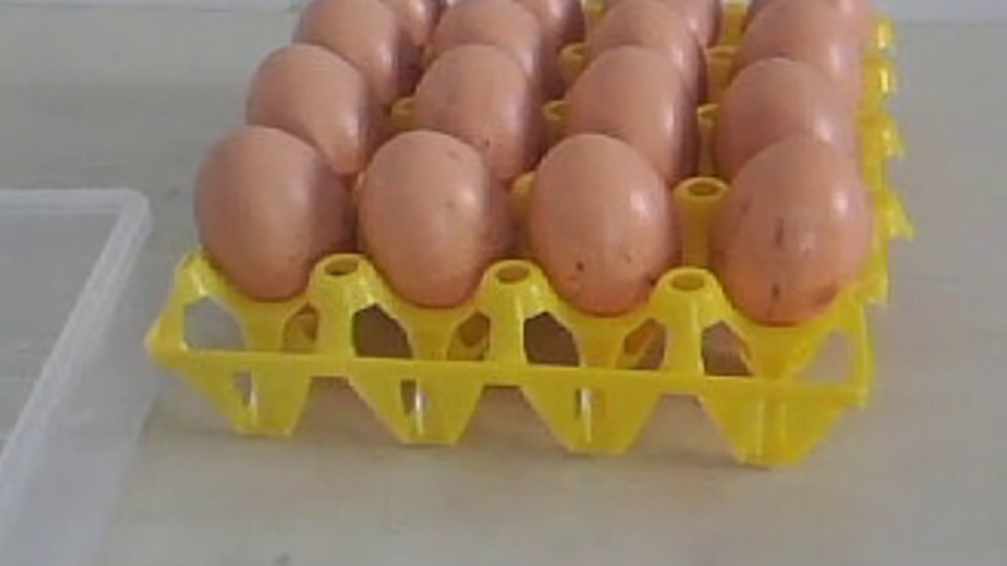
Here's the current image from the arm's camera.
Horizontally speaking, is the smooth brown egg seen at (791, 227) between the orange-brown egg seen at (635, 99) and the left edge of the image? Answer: No.
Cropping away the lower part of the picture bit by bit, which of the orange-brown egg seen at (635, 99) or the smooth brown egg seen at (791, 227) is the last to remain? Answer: The orange-brown egg.
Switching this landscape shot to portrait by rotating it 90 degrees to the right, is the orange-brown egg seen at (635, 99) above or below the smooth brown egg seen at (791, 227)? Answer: Above.
